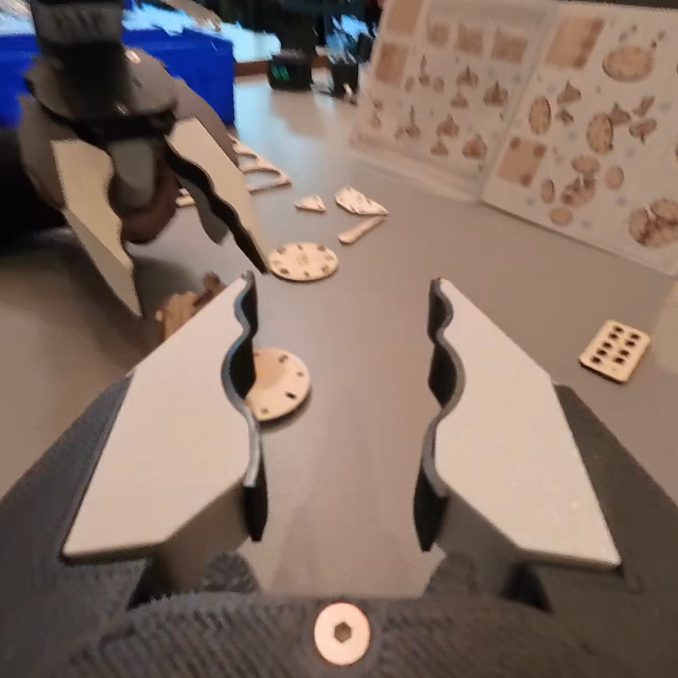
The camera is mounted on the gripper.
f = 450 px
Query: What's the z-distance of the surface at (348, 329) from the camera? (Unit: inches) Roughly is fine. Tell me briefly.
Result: Maybe 11 in.
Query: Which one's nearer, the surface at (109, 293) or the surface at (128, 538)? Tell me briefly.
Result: Looks like the surface at (128, 538).
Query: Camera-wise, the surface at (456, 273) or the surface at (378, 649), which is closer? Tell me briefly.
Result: Looks like the surface at (378, 649).
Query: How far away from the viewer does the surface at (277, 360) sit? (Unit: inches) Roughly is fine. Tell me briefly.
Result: 10 in from the camera.
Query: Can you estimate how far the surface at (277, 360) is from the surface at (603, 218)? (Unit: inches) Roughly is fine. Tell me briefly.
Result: About 12 in apart.
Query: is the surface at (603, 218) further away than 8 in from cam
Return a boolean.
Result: true
